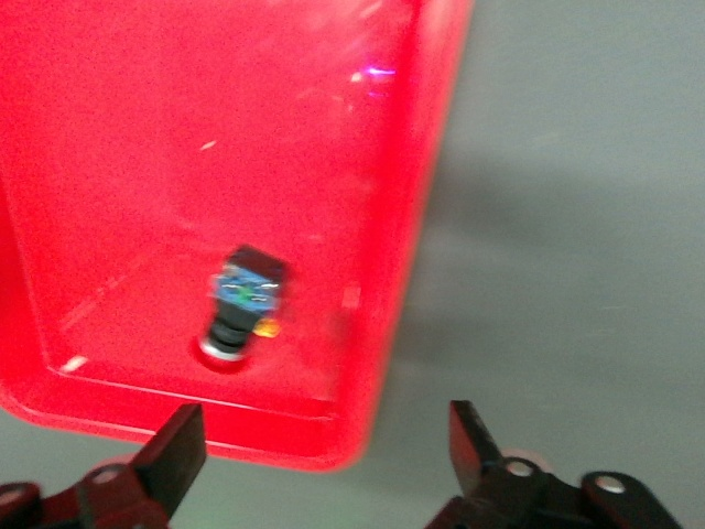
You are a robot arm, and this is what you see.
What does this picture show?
It shows a robot gripper's view of a red tray holding one small, mostly black component on a grey-green surface.
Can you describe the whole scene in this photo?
A red plastic tray rests on a plain grey-green surface, with a small dark part with a blue section lying inside it. Two dark gripper fingers reach in from the bottom edge of the picture. The image is slightly blurry.
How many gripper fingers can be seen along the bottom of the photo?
There are two gripper fingers.
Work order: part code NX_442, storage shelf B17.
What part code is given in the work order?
NX_442
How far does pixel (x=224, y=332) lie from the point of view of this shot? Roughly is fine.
It's 255 mm away.
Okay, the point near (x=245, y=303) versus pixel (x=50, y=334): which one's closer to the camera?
the point near (x=245, y=303)
